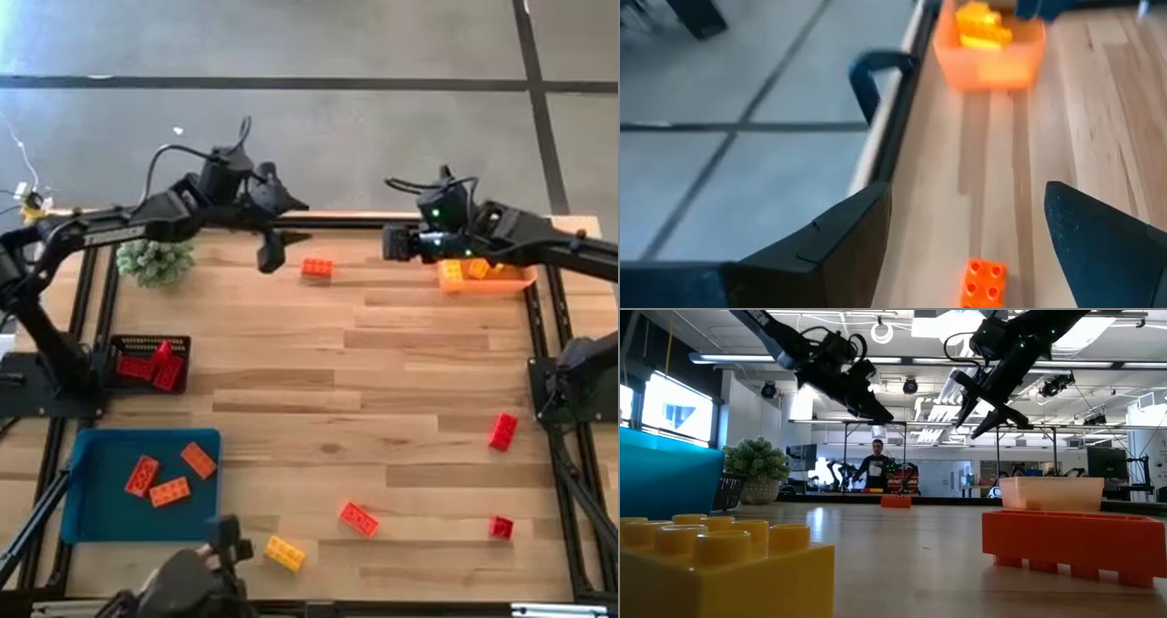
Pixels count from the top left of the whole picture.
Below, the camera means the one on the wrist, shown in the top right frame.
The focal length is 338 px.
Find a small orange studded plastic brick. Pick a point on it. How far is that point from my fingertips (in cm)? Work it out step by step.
Where the fingertips would meet: pixel (975, 198), depth ≈ 11.0 cm
Small orange studded plastic brick: pixel (982, 289), depth ≈ 25.2 cm
Ahead = object depth - fingertip depth = 25.2 - 11.0 = 14.2 cm
Right of the fingertips ≈ 1.9 cm
Down from the fingertips ≈ 9.4 cm
Total distance = √(ahead² + right² + down²) = √(14.2² + 1.9² + 9.4²) = 17.1 cm
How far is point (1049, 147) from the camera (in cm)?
35.2
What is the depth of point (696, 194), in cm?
162.3
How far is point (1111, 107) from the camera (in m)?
0.373
